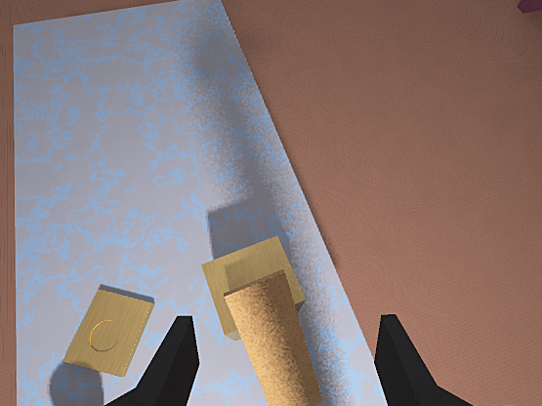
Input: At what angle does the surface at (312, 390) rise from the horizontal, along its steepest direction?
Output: 46 deg
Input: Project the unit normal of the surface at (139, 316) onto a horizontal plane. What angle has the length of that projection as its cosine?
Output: 89 deg
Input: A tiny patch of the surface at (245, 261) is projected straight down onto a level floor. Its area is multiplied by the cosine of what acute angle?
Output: 0 deg
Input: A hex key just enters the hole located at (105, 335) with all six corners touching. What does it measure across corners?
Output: 5.0 centimetres
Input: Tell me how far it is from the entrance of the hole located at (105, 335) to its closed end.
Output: 0.3 centimetres
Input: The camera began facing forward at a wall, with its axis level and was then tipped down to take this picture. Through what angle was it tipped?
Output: 62 deg
